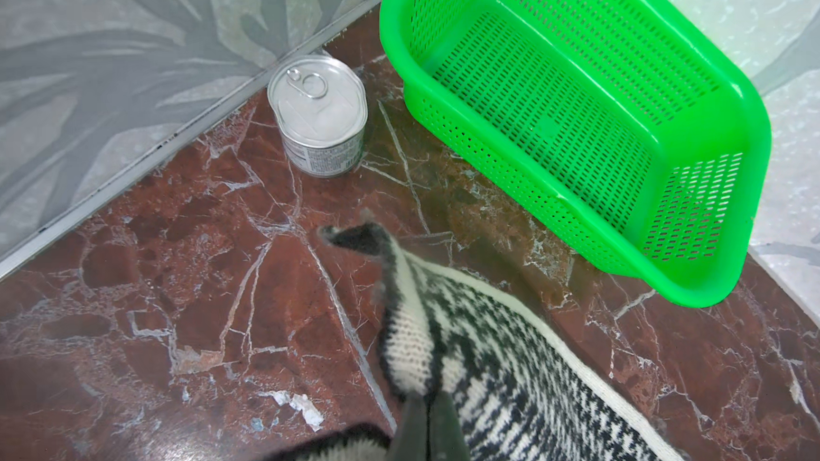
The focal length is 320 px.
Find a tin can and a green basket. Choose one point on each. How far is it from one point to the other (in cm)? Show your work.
Tin can: at (315, 91), depth ≈ 25.5 cm
Green basket: at (565, 79), depth ≈ 39.9 cm
Gap in the image plane ≈ 27.1 cm
Depth gap = 39.9 − 25.5 = 14.4 cm
Distance = √(gap in the image plane² + depth gap²) = √(27.1² + 14.4²) = 30.7 cm
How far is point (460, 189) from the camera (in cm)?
33.5
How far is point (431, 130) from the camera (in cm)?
32.5
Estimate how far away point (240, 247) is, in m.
0.269
